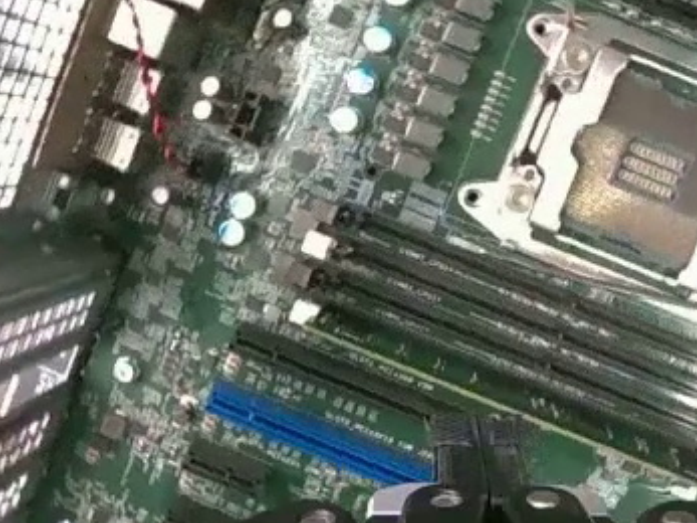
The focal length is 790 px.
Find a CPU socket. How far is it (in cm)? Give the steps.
Position in the image: (653, 163)
Opposite edges: (602, 284), (696, 53)
Size in the image = √((696 - 602)² + (284 - 53)²) = 249 px
True size ≈ 7.6 cm
Depth = focal length · true size / size in the image = 790 · 7.6 / 249 = 24.1 cm
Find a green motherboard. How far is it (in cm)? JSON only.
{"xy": [354, 268], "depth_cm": 24.6}
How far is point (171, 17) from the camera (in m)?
0.219
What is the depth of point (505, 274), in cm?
24.5
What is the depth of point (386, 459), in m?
0.242
